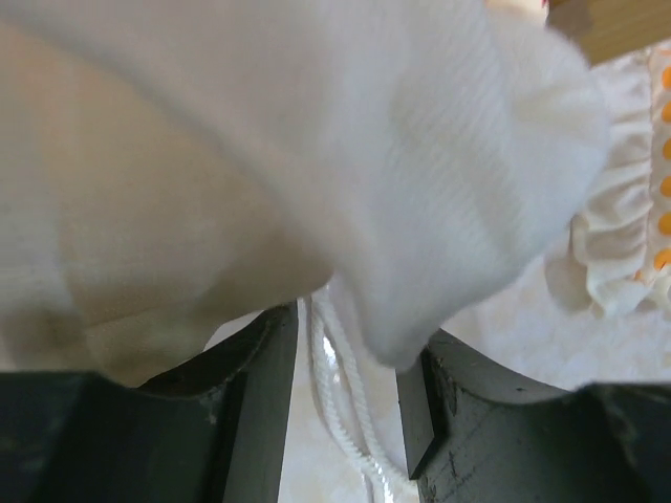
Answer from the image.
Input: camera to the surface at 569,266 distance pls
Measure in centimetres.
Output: Around 26.2cm
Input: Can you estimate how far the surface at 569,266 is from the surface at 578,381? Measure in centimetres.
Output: Around 7.9cm
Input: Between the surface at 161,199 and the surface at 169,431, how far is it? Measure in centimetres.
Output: Around 7.2cm
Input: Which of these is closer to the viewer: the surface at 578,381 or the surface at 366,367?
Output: The surface at 366,367
